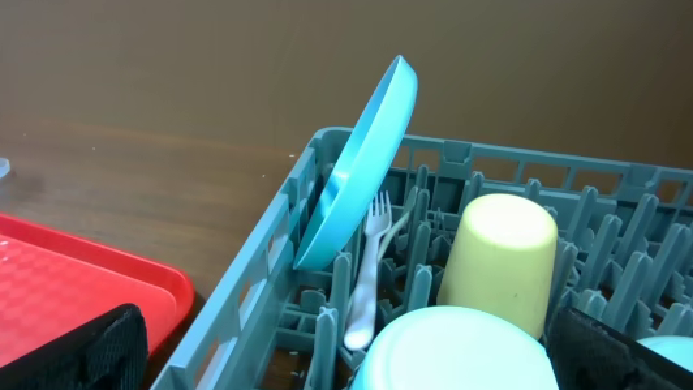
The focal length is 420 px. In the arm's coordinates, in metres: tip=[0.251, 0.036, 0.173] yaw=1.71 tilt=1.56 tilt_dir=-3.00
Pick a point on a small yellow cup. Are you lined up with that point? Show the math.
Small yellow cup: at (500, 262)
Going straight down, the gripper lands: below the picture
Gap right in the picture ≈ 0.095 m
Gap up in the picture ≈ 0.131 m
Picture right, in the arm's axes = (cos(yaw), sin(yaw)) = (cos(1.71), sin(1.71)) = (-0.139, 0.990)
Picture up, in the arm's axes = (-sin(yaw), cos(yaw)) = (-0.990, -0.139)
Move = gap right × picture right + gap up × picture up = 0.095 × (-0.139, 0.990) + 0.131 × (-0.990, -0.139) = (-0.143, 0.076) m
Goal = tip + move = (0.251, 0.036) + (-0.143, 0.076) = (0.108, 0.112) m
Length of the move = √((-0.143)² + 0.076²) = 0.162 m
Lined up (within 0.02 m)? 0.162 ≥ 0.02, so no
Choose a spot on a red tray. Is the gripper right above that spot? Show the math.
Red tray: at (29, 281)
Going straight down, the gripper lands: below the picture
Gap right in the picture ≈ -0.260 m
Gap up in the picture ≈ 0.207 m
Picture right, in the arm's axes = (cos(yaw), sin(yaw)) = (cos(1.71), sin(1.71)) = (-0.139, 0.990)
Picture up, in the arm's axes = (-sin(yaw), cos(yaw)) = (-0.990, -0.139)
Move = gap right × picture right + gap up × picture up = -0.260 × (-0.139, 0.990) + 0.207 × (-0.990, -0.139) = (-0.169, -0.286) m
Goal = tip + move = (0.251, 0.036) + (-0.169, -0.286) = (0.082, -0.250) m
Length of the move = √((-0.169)² + (-0.286)²) = 0.332 m
Lined up (within 0.02 m)? 0.332 ≥ 0.02, so no
